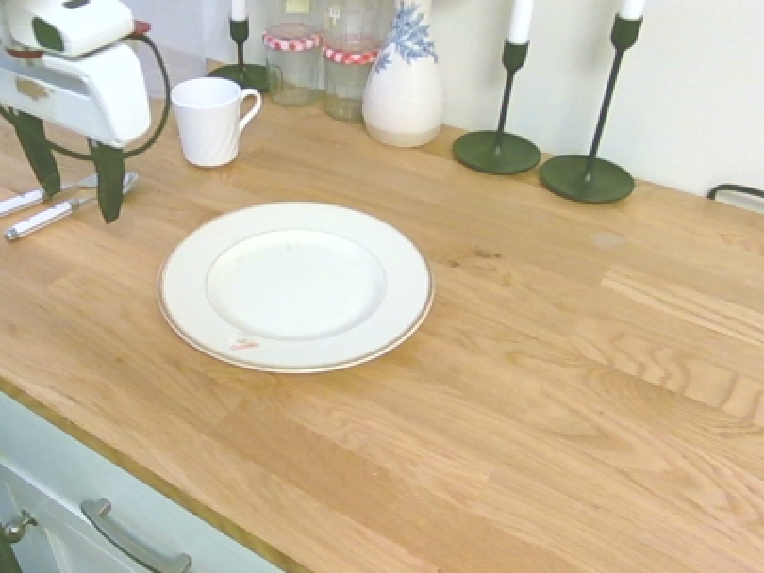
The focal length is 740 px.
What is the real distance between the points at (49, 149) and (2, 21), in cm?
16.6
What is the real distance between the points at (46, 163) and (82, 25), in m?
0.201
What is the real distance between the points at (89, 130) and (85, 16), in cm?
9.5
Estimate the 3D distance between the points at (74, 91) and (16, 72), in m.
0.079
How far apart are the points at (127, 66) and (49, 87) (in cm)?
8.1
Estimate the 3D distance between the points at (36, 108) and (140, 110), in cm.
11.0
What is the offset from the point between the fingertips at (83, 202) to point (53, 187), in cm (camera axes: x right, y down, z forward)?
-3.4, -1.7, 1.5
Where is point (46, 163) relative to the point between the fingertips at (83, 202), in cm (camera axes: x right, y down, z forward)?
-3.6, -3.8, -0.3
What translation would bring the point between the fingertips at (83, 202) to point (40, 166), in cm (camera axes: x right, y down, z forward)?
-4.0, -3.4, -0.7
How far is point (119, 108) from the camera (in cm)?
59.3
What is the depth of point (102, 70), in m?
0.574
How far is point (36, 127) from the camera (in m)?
0.701
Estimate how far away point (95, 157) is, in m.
0.650
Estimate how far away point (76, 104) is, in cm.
61.2
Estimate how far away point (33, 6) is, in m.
0.562
